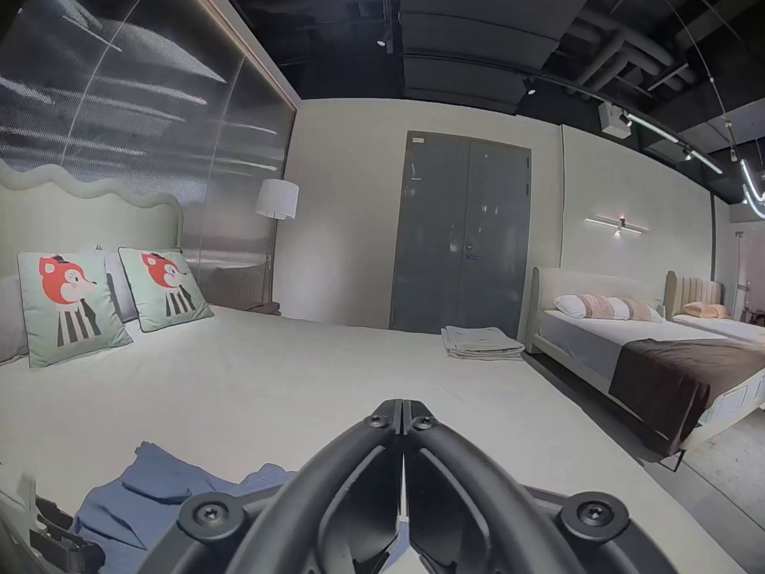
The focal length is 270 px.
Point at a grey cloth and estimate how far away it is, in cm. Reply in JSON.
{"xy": [488, 343], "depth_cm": 104.6}
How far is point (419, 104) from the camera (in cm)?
274.9
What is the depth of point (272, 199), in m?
2.024
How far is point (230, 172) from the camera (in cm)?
185.6
